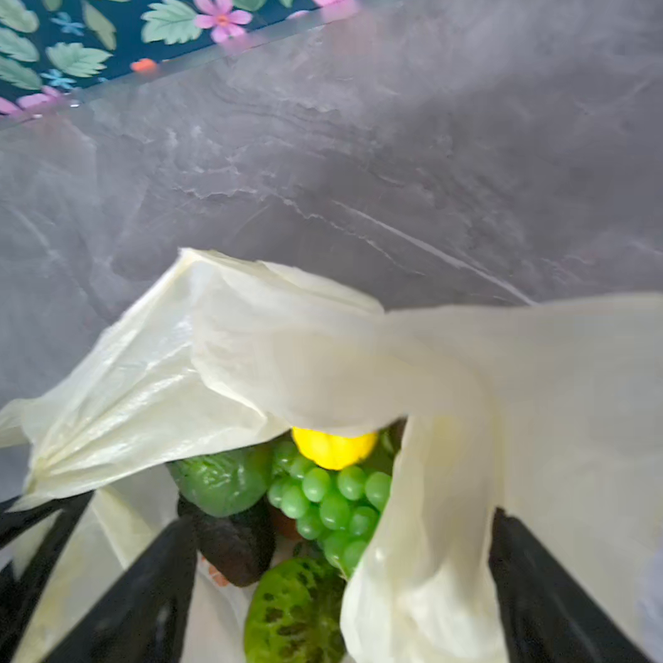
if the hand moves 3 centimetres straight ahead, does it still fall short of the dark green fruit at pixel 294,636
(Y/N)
Y
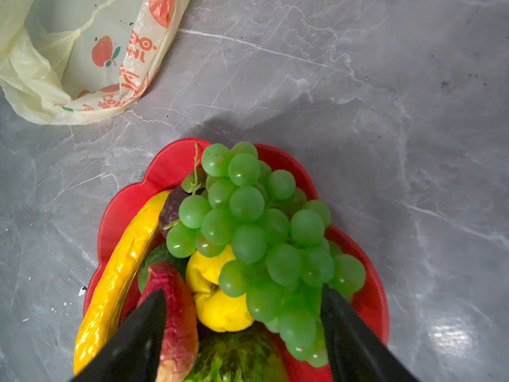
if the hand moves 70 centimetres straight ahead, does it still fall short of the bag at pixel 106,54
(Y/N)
N
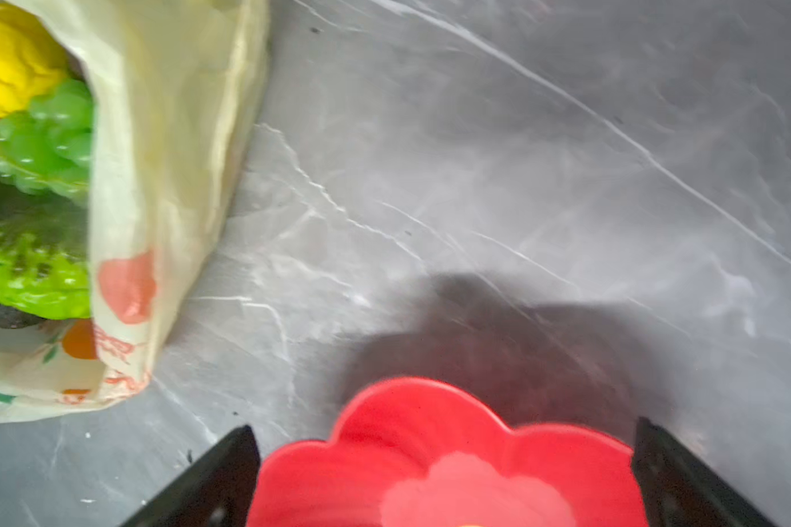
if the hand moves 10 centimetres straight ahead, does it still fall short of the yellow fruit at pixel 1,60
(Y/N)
Y
